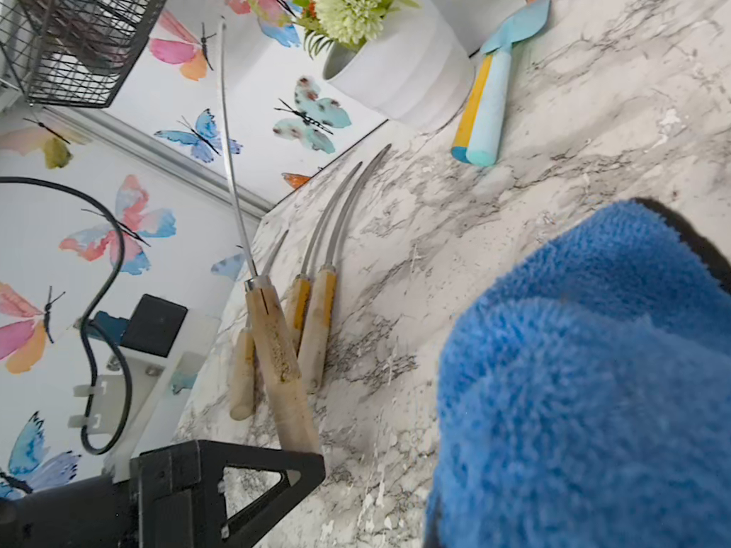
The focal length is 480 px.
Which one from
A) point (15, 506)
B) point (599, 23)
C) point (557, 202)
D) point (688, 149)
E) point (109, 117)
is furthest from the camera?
point (109, 117)

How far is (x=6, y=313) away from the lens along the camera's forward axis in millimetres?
780

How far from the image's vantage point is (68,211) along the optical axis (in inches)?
32.79

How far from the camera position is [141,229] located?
2.869 feet

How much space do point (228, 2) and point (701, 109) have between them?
55.3 centimetres

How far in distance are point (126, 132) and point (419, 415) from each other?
2.415 ft

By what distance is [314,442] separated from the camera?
32.0 centimetres

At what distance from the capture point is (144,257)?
87.2 cm

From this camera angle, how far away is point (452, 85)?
449mm

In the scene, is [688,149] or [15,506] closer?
[688,149]

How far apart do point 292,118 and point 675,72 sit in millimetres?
582

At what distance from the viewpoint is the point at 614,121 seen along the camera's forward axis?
0.279 m

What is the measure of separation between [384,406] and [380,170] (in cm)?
28.5

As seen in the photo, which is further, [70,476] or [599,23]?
[70,476]

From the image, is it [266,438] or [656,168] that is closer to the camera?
[656,168]

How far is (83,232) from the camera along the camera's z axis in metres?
0.837

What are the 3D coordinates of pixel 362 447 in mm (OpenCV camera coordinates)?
(3, 120, 383)

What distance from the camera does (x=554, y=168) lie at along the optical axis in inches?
12.34

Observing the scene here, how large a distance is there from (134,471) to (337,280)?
0.980ft

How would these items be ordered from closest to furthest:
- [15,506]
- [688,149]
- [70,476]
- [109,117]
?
[688,149] → [15,506] → [70,476] → [109,117]

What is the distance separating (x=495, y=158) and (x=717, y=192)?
190 mm

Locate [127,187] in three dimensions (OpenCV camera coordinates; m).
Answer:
(-0.369, -0.136, 0.875)

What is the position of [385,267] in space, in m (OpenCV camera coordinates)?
(0.023, -0.006, 0.462)
